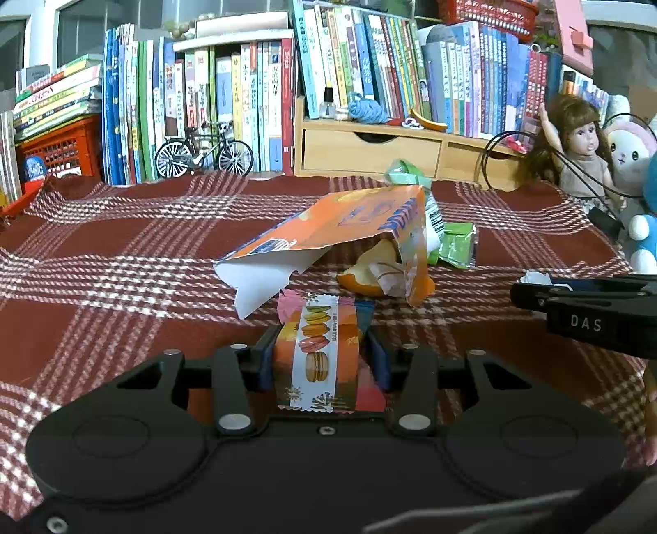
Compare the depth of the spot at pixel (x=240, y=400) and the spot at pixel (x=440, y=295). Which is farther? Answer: The spot at pixel (x=440, y=295).
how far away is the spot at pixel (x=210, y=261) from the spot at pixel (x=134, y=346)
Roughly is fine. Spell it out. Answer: Eleven centimetres.
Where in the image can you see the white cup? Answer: Not visible.
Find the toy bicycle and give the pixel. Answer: (x=203, y=154)
